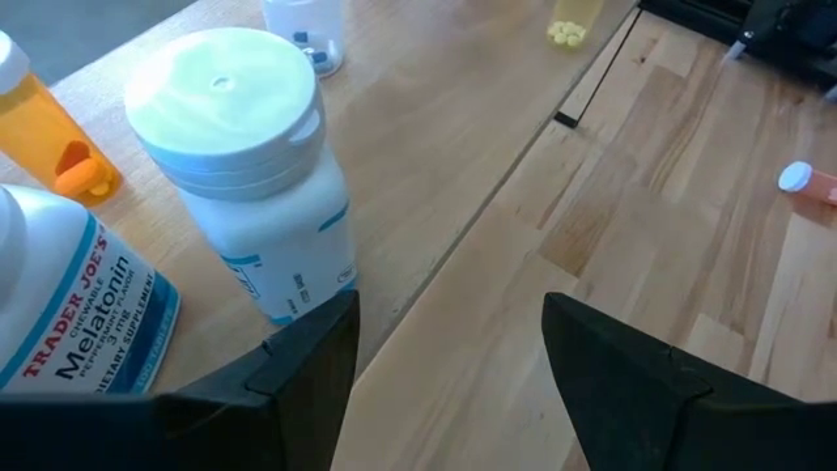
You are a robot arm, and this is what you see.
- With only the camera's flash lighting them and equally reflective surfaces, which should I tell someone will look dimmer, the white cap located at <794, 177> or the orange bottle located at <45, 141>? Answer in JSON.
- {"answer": "the white cap"}
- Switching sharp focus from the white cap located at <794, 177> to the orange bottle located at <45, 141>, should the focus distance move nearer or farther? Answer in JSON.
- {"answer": "nearer"}
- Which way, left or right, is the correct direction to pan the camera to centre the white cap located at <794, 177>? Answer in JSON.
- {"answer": "right"}
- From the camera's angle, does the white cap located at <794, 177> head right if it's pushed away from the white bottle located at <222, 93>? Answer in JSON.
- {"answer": "yes"}
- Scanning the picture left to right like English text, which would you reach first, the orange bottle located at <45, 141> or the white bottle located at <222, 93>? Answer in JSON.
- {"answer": "the orange bottle"}
